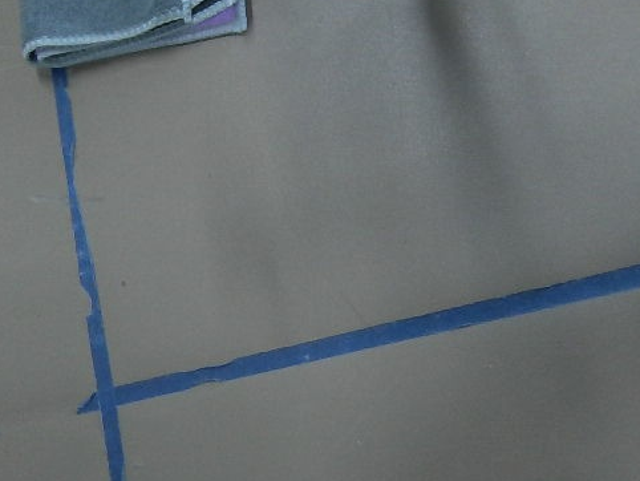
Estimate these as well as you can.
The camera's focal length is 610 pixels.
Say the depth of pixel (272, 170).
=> 0.320 m
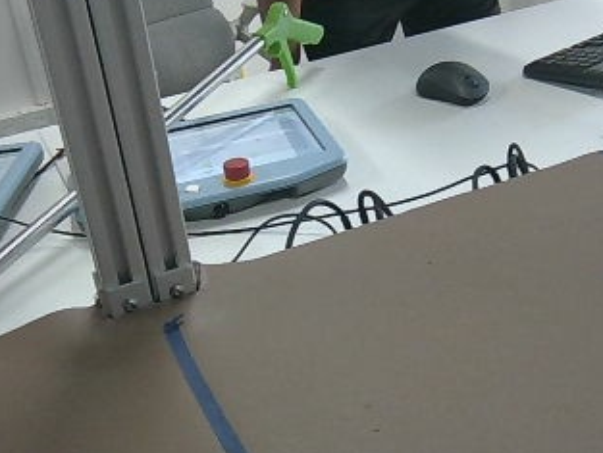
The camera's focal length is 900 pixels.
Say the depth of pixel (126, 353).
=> 0.575 m
